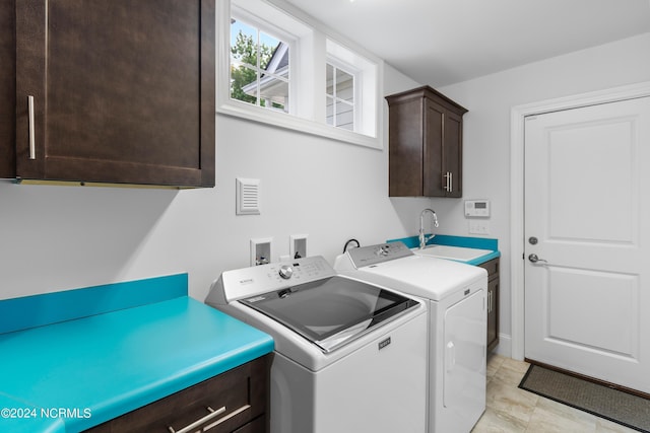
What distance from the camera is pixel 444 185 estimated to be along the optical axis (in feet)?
8.89

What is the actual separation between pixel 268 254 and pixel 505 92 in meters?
2.44

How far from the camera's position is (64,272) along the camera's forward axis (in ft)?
3.79

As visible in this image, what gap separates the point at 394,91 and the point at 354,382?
2320mm

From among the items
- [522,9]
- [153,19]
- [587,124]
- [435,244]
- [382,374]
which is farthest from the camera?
[435,244]

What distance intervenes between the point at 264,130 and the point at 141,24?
809 millimetres

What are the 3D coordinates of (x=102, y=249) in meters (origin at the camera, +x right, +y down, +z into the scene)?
(-0.85, 0.13, 1.24)

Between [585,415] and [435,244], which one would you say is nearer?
[585,415]

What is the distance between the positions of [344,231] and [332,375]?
130cm

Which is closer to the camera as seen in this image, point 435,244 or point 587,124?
point 587,124

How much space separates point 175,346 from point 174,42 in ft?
3.12

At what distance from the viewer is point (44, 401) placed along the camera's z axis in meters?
0.67

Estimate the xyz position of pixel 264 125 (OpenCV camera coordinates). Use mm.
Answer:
(-326, -493, 1753)

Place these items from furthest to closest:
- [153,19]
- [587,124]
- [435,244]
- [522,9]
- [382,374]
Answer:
[435,244]
[587,124]
[522,9]
[382,374]
[153,19]

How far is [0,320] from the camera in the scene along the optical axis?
3.36 feet

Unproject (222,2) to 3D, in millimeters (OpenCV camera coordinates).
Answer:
(-490, -1029, 1562)

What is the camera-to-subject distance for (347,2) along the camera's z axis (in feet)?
5.96

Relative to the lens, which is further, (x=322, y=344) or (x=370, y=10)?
(x=370, y=10)

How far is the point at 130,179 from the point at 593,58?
3.08m

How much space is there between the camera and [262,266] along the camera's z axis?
1.49 m

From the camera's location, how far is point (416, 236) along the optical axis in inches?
117

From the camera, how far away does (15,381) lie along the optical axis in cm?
74

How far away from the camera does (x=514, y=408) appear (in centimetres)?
208
